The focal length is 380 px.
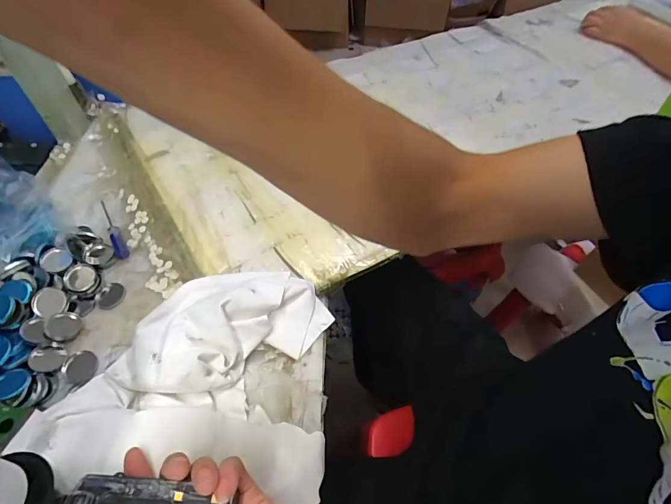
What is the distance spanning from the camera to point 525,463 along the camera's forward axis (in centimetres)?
36.4

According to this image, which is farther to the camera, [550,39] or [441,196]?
[550,39]

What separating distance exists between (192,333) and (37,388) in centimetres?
16.6

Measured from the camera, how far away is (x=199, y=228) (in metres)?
0.458

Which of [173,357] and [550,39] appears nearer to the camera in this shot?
[173,357]

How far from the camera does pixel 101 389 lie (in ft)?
1.131

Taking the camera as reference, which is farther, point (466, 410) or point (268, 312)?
point (466, 410)

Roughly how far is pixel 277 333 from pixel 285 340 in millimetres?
11

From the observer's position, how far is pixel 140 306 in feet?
1.375

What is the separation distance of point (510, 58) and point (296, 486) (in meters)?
0.782

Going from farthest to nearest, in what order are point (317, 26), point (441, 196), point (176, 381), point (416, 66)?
1. point (317, 26)
2. point (416, 66)
3. point (176, 381)
4. point (441, 196)

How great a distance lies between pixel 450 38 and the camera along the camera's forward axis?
744mm

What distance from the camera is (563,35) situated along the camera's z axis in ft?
2.573

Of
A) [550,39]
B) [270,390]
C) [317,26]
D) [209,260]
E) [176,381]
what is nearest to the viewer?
[176,381]

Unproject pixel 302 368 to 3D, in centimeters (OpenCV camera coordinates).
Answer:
(-3.3, 11.6, 38.1)

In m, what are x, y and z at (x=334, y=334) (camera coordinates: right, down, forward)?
(-0.003, 0.258, 1.198)

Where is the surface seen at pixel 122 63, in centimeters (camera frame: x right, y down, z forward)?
(-6.7, -5.9, 12.0)

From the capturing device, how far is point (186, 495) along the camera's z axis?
0.813 ft

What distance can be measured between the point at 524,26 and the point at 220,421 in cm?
91.4

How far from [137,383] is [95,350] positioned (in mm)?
83

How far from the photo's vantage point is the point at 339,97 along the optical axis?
0.183 metres

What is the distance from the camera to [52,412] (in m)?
0.308

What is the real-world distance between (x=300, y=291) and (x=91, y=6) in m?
0.319
